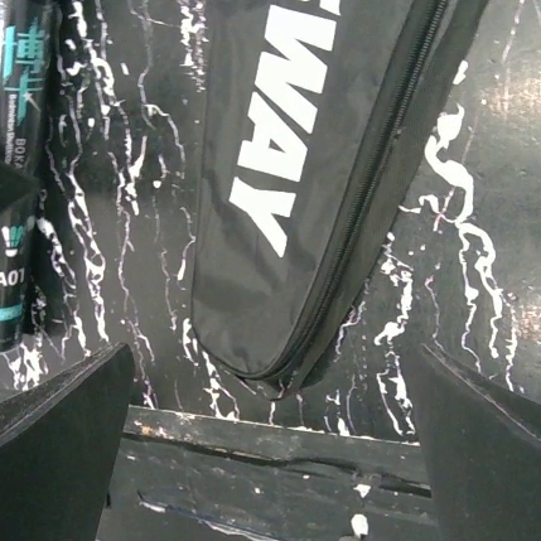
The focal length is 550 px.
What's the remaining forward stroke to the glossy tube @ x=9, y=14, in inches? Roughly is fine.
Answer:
Projected onto the approach axis, the distance from the fingertips to the glossy tube @ x=9, y=14 comes to 14in.
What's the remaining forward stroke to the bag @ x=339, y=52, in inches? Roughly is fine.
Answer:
Projected onto the approach axis, the distance from the fingertips to the bag @ x=339, y=52 comes to 10in.
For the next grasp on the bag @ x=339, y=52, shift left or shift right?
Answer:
To bring the tool in line with the bag @ x=339, y=52, nudge it right.
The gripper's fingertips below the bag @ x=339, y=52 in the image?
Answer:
Yes.
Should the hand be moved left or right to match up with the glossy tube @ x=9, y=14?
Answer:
To line up with the glossy tube @ x=9, y=14, the gripper must shift left.
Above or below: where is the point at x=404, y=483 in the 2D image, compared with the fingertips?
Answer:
The point at x=404, y=483 appears below the fingertips in the 2D image.
